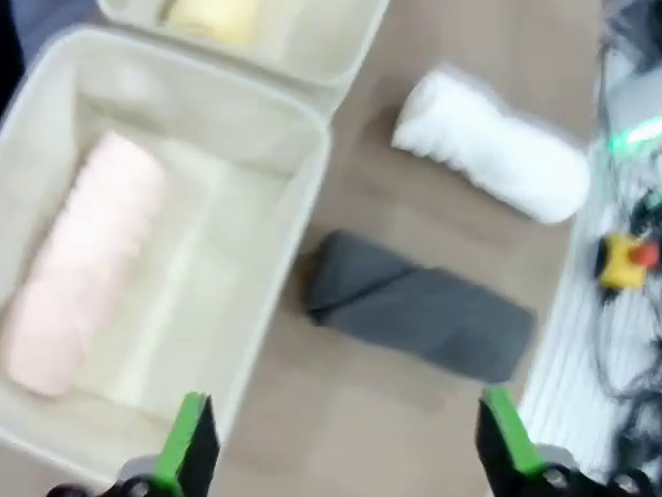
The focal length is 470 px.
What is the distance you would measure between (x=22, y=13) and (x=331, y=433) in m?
1.456

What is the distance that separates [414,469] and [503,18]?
54.2 centimetres

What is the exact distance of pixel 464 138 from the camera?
41.1 cm

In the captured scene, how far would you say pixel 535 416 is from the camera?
0.647 m

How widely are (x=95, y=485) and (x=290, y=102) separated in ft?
1.239

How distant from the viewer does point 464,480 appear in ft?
1.489

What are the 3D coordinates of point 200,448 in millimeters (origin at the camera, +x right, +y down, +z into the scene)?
(-36, 55, 119)

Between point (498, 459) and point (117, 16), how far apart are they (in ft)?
1.186

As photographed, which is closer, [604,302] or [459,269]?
[459,269]

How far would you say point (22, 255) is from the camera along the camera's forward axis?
1.073 feet

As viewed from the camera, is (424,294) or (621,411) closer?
(424,294)

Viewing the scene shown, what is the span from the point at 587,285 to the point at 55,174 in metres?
0.748

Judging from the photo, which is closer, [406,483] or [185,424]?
[185,424]

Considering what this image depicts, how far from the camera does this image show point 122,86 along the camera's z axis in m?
0.331

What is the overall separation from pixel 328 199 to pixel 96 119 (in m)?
0.232

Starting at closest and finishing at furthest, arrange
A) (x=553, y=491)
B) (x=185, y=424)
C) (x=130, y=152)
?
(x=553, y=491) → (x=185, y=424) → (x=130, y=152)

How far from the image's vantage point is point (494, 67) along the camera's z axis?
510mm

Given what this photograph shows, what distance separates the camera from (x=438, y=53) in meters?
0.492

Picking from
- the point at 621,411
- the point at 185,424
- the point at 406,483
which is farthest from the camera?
the point at 621,411

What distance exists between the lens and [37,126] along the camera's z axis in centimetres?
28.5

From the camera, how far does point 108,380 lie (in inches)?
14.88

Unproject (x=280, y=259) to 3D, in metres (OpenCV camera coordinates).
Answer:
(-0.032, 0.007, 0.299)

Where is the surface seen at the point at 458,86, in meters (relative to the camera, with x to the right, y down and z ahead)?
(0.118, -0.152, 0.411)
